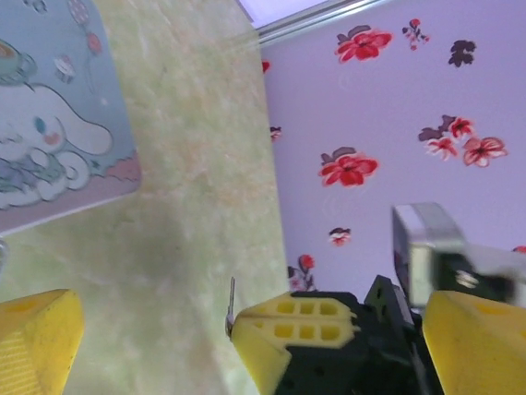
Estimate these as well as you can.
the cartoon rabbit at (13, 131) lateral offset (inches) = left: 4.3
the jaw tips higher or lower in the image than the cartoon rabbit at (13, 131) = lower
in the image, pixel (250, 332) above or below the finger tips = below
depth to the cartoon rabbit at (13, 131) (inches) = 6.5
